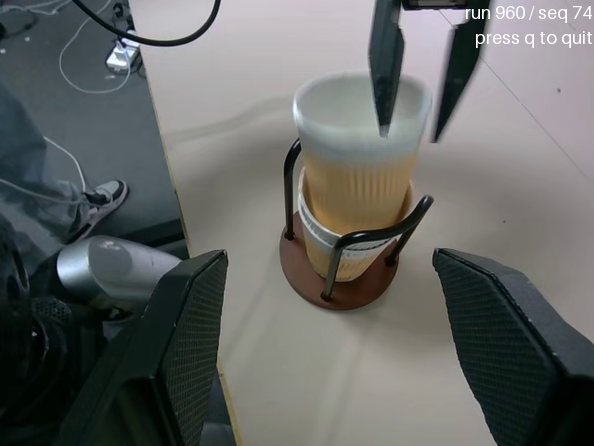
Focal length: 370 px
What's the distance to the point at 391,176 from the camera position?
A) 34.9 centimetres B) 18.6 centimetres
B
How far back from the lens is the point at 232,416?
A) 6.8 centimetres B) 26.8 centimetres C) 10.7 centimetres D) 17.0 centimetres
B
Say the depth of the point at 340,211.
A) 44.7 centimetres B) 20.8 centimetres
B
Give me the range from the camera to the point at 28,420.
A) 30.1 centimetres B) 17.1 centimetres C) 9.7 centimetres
A
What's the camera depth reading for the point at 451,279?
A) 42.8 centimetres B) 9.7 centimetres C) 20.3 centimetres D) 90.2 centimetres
B
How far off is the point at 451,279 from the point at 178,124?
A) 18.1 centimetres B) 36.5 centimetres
B
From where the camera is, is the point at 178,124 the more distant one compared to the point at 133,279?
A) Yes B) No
B
